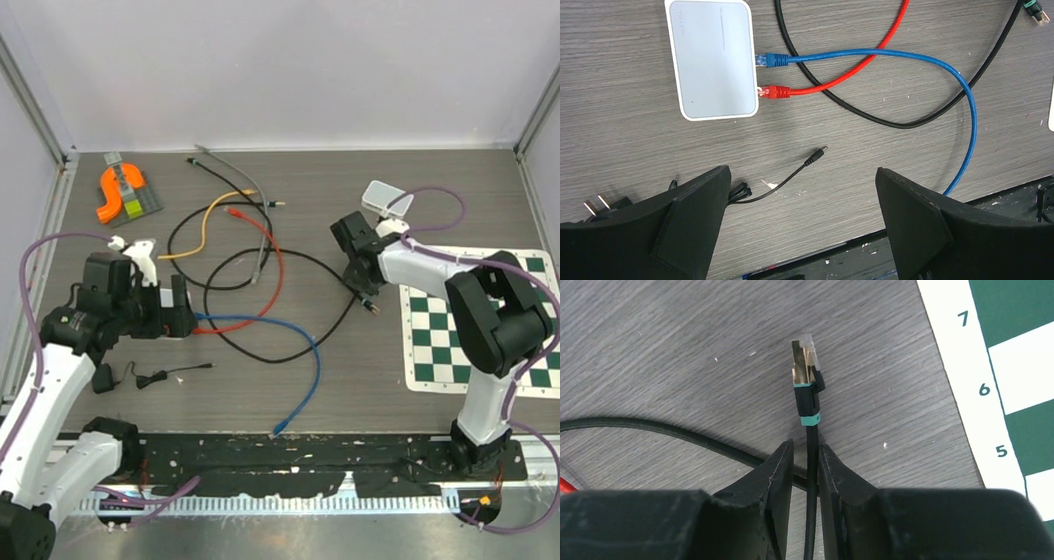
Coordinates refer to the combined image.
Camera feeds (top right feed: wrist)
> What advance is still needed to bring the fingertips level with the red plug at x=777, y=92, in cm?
11.5 cm
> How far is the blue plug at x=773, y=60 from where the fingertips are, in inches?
5.4 in
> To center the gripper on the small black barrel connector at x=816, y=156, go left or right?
Right
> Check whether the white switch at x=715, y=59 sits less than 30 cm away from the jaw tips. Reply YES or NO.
YES
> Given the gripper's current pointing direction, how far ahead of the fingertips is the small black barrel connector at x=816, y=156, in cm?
8.4 cm
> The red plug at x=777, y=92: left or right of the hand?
Left
